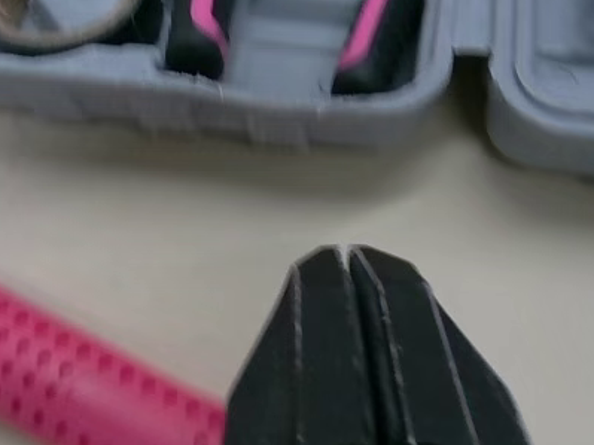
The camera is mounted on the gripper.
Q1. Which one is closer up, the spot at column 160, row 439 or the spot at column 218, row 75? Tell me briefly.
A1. The nearer one is the spot at column 160, row 439.

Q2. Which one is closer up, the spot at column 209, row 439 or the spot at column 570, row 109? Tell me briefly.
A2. The nearer one is the spot at column 209, row 439.

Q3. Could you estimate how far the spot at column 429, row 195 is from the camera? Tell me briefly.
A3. Depth: 117 mm.

